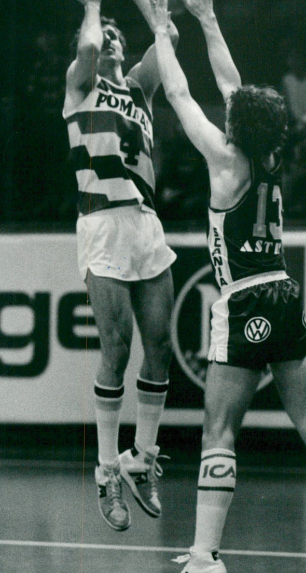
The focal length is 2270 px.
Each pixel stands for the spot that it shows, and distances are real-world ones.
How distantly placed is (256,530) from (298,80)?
2.00 metres

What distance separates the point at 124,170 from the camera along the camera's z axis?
22.0 feet

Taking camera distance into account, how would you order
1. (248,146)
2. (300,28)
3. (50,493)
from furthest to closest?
(300,28)
(50,493)
(248,146)

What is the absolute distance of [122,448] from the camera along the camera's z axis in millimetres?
7014

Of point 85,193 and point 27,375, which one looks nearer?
point 85,193

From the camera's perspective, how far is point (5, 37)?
6985mm

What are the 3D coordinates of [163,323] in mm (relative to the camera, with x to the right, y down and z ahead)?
(32, 112, 6828)

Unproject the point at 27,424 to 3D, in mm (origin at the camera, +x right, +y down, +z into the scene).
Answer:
(-457, 503, 8275)

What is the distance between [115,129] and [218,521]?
1.28 meters

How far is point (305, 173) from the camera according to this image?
399 inches

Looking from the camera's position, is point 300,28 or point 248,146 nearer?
point 248,146

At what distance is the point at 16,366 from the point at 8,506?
4.16 ft

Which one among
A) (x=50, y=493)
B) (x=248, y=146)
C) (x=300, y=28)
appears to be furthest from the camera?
(x=300, y=28)

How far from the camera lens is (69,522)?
7.92m

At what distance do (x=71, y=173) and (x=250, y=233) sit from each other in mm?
596

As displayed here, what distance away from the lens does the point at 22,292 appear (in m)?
8.86

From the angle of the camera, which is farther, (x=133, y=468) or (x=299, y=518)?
(x=299, y=518)

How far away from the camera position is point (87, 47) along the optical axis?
6.60 meters

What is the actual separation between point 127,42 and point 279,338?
0.98m

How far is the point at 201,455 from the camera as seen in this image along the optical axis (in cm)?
698

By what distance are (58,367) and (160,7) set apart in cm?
270

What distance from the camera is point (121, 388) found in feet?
22.6

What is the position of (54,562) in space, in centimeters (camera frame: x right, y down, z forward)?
(-36, 102, 836)
